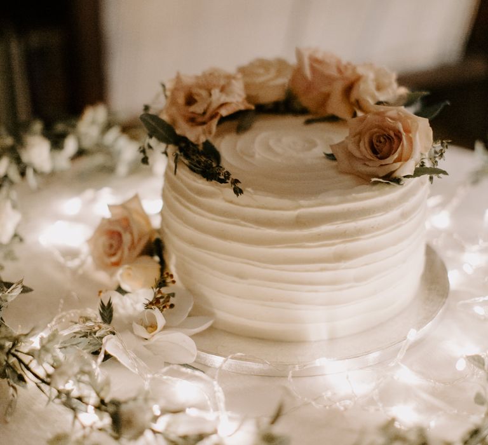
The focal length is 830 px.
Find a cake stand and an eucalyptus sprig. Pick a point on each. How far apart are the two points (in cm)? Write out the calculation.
Cake stand: pixel (332, 349), depth ≈ 62.0 cm
Eucalyptus sprig: pixel (189, 152), depth ≈ 64.0 cm
Offset across the image ≈ 18.3 cm
Depth offset = 64.0 - 62.0 = 2.0 cm
Distance = √(offset across the image² + depth offset²) = √(18.3² + 2.0²) = 18.4 cm
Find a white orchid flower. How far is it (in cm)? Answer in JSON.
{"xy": [154, 329], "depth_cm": 61.4}
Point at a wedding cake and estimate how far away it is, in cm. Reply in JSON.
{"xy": [293, 197], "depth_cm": 59.0}
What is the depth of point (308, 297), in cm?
60.8
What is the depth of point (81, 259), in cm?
74.9
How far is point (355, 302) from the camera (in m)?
0.622
